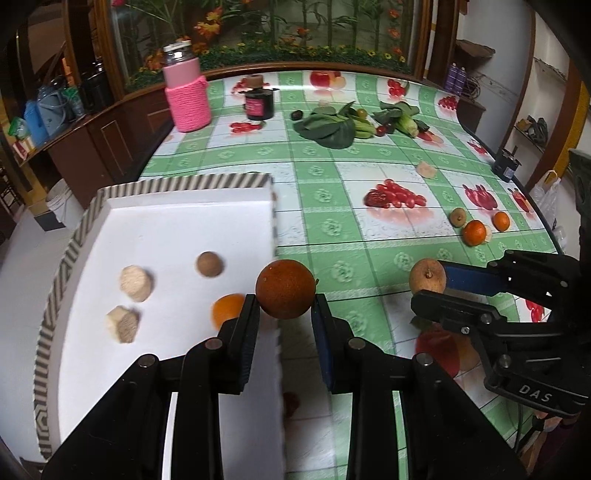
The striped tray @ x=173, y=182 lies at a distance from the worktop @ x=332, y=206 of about 18.0 centimeters.
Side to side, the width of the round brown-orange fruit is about 3.0 centimeters.
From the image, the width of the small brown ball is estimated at 2.4 centimeters.
